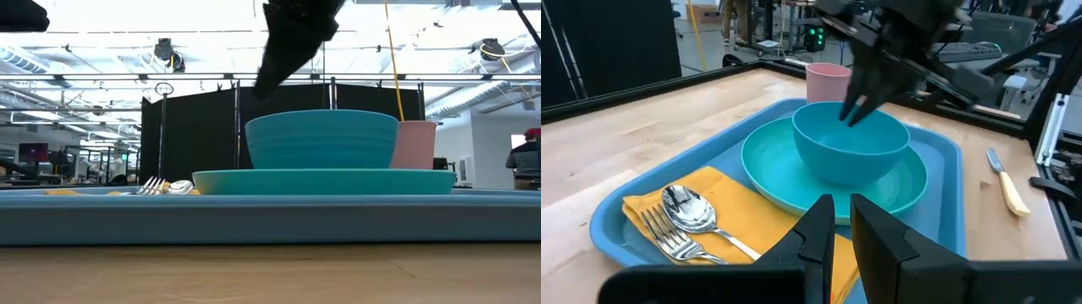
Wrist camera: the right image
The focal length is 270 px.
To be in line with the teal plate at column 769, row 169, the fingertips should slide 2.9 inches to the left.
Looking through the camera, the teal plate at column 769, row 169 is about 15.1 inches away.
